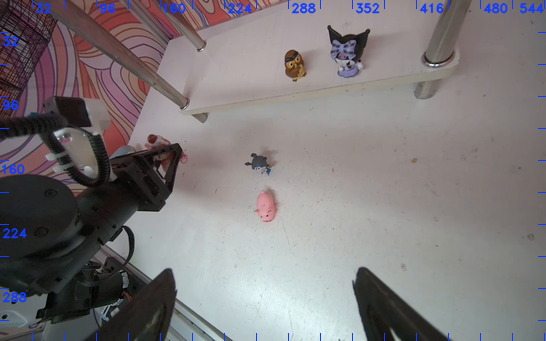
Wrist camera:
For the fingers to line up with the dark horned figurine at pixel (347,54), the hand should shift 11 cm to the right.
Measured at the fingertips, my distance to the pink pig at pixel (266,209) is 24 cm.
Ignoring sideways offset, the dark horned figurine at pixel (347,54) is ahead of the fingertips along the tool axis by 22 cm.
